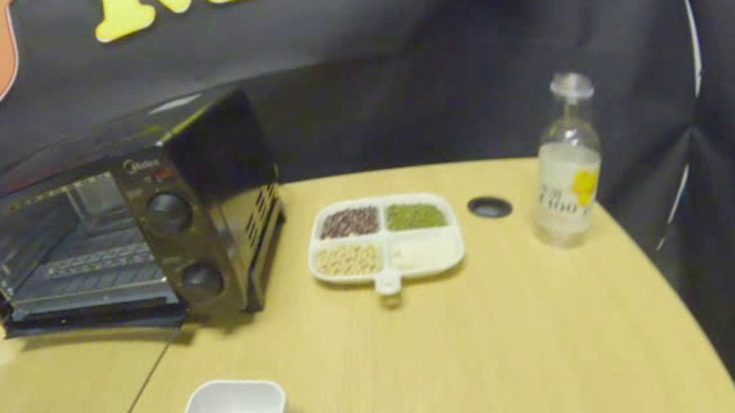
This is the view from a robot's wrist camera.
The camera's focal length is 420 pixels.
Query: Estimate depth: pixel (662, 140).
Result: ~28.0 in
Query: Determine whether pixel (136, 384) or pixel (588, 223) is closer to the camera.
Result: pixel (136, 384)
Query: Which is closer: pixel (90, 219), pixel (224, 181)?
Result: pixel (224, 181)
